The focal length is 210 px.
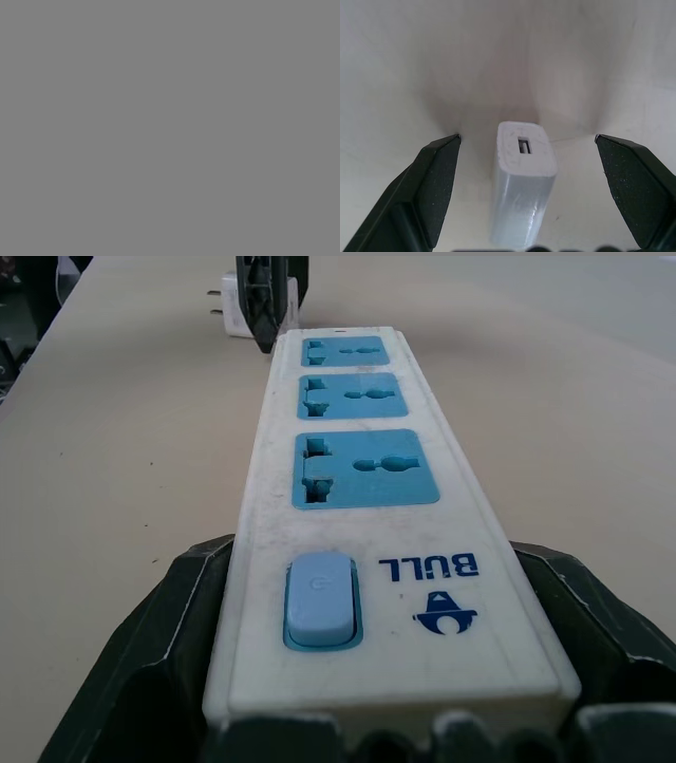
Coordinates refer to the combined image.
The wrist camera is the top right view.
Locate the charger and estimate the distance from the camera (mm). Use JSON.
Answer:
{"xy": [524, 183], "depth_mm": 78}

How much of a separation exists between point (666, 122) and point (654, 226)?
6.4 centimetres

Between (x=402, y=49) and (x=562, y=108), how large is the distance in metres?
0.072

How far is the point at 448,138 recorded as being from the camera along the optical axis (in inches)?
3.34

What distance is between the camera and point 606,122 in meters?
0.103

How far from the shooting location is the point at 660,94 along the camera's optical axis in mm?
97

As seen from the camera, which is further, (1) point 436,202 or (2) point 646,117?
(2) point 646,117

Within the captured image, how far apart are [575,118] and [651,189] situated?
0.045 metres

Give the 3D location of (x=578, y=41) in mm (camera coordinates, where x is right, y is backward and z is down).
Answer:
(28, -81, -34)

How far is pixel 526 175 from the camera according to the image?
7.7cm

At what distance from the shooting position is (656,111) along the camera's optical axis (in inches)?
4.00

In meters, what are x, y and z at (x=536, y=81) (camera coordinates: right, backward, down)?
(0.012, -0.090, -0.020)

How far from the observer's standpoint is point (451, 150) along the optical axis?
8.5 cm

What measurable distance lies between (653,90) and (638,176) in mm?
48

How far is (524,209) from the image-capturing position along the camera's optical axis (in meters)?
0.082

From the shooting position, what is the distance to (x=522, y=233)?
0.281 feet

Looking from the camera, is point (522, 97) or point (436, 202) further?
point (522, 97)
